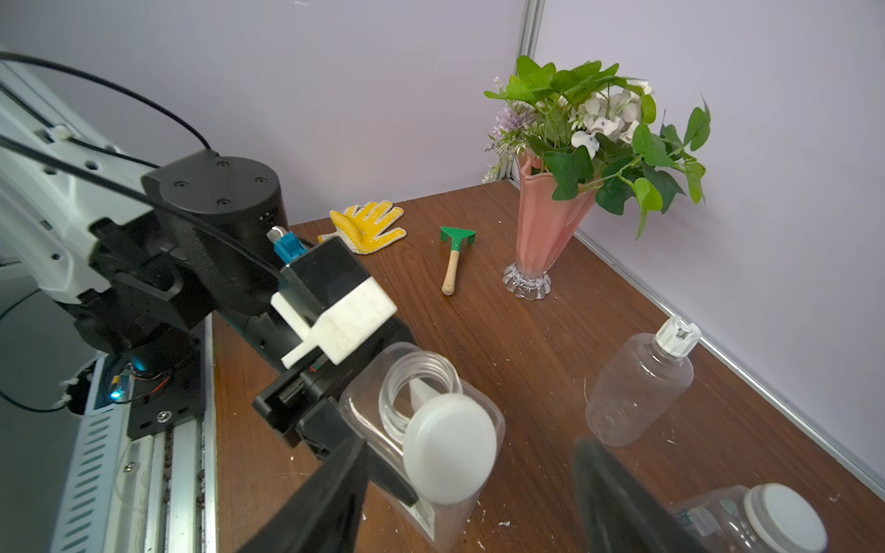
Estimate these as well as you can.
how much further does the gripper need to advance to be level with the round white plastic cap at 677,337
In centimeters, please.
The forward distance from the fingertips along the tool axis to the round white plastic cap at 677,337 is 19.4 centimeters.
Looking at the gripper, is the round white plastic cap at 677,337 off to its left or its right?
Aligning the TCP with the round white plastic cap at 677,337 requires a shift to the right.
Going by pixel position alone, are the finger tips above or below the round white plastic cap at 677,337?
The finger tips appear below the round white plastic cap at 677,337 in the image.
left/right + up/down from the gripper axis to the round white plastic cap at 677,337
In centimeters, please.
The in-plane displacement from the gripper axis to the round white plastic cap at 677,337 amounts to 21.8 centimeters to the right and 10.0 centimeters down.
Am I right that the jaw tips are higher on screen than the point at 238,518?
Yes.
